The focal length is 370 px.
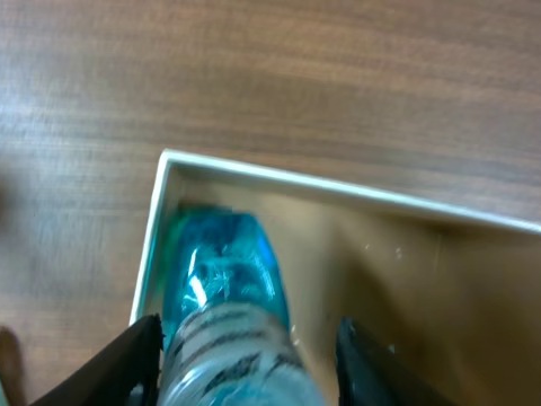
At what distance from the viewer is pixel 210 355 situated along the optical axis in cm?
6.7

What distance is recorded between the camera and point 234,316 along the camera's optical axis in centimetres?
8.2

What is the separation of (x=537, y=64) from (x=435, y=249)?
0.153 metres

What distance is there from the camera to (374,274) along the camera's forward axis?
0.826 feet

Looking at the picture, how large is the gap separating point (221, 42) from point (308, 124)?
0.078 m

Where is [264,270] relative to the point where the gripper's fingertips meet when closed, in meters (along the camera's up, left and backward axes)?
(0.014, -0.004, -0.013)

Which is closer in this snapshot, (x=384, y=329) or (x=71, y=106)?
(x=71, y=106)

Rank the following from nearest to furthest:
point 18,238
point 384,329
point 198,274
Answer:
point 198,274 < point 18,238 < point 384,329

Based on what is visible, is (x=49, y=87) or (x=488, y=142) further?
(x=488, y=142)

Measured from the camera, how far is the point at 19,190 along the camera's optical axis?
0.217 meters

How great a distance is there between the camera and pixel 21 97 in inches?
8.54

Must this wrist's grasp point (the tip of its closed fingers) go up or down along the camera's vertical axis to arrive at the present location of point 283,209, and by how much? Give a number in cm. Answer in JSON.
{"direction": "up", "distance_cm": 3.0}

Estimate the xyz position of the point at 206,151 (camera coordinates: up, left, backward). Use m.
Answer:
(0.033, 0.041, -0.235)

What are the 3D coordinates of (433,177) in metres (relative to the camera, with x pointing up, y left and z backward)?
(0.017, -0.112, -0.258)

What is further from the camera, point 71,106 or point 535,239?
point 71,106

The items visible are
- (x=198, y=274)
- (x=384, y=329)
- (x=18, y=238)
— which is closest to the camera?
(x=198, y=274)

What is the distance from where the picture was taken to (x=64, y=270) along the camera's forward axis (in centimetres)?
22.1

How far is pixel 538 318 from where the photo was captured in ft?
0.570

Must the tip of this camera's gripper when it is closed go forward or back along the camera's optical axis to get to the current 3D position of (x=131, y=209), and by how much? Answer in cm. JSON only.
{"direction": "forward", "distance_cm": 13.3}

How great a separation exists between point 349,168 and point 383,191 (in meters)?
0.028

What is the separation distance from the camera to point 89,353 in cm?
22.4

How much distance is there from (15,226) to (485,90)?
32.6cm

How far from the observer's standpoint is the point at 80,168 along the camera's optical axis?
0.223 meters

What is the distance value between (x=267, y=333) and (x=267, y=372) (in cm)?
1.2

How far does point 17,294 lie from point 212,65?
18.9 centimetres

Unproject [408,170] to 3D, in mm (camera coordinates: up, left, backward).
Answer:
(22, -94, -256)

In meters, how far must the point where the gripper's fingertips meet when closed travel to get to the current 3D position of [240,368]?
0.032
